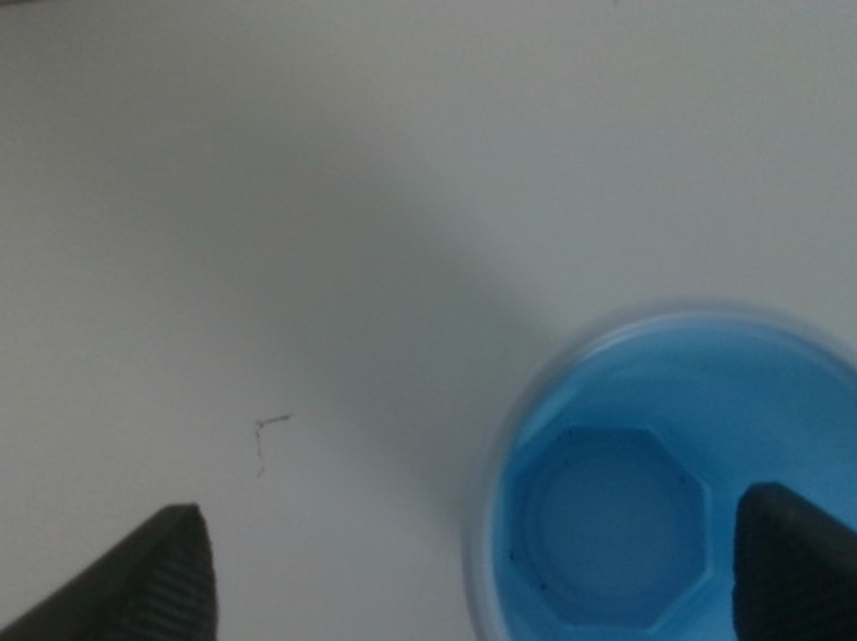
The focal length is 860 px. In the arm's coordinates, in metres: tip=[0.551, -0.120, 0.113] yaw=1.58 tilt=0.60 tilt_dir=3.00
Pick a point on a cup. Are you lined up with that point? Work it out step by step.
Cup: pixel (708, 502)
Going straight down, the gripper lands at: (441, 556)
Gap right in the picture ≈ 0.061 m
Gap up in the picture ≈ 0.009 m
Picture right, in the arm's axes = (cos(yaw), sin(yaw)) = (cos(1.58), sin(1.58)) = (-0.009, 1.000)
Picture up, in the arm's axes = (-sin(yaw), cos(yaw)) = (-1.000, -0.009)
Move = gap right × picture right + gap up × picture up = 0.061 × (-0.009, 1.000) + 0.009 × (-1.000, -0.009) = (-0.010, 0.061) m
Target = tip + move = (0.551, -0.120) + (-0.010, 0.061) = (0.541, -0.059) m
Distance to move = √((-0.010)² + 0.061²) = 0.062 m
Lined up (within 0.02 m)? 0.062 ≥ 0.02, so no
